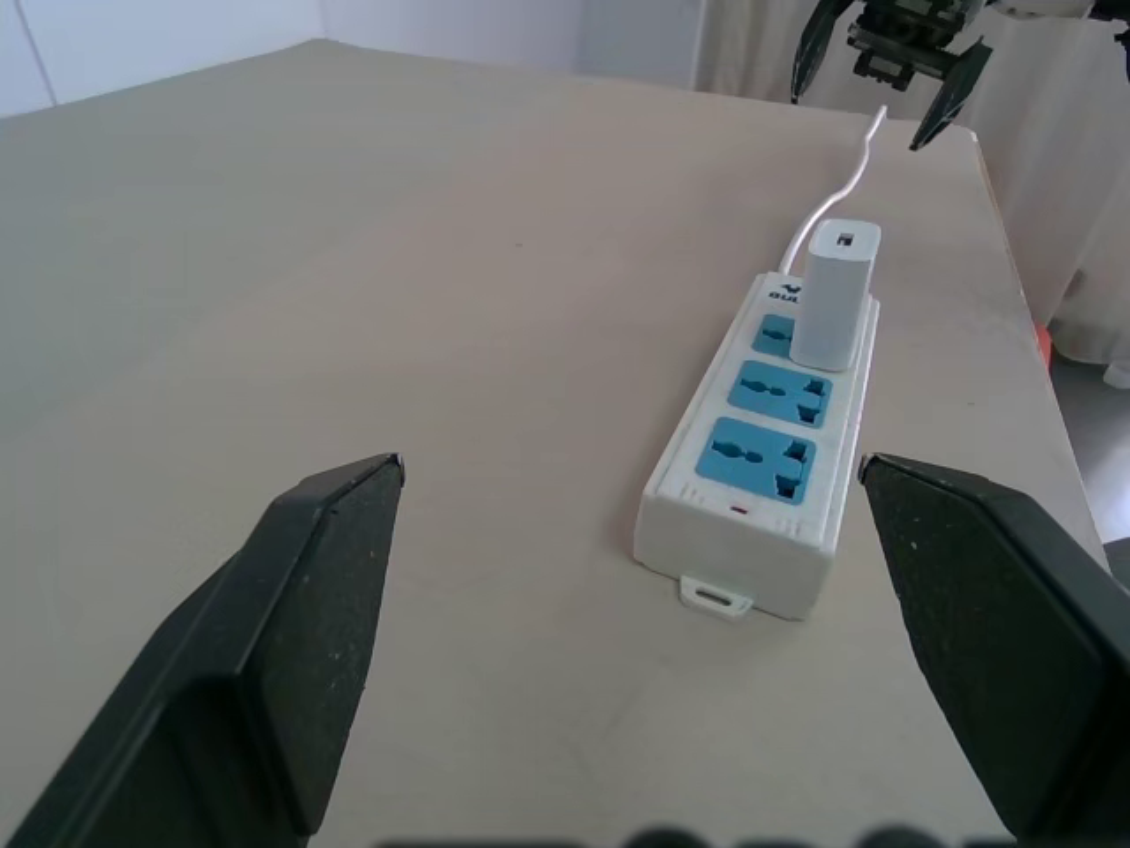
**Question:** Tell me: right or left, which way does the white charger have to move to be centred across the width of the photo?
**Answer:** left

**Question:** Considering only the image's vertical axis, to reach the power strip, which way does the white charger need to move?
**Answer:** down

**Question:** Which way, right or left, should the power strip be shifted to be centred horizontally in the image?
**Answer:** left

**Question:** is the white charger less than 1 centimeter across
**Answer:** no

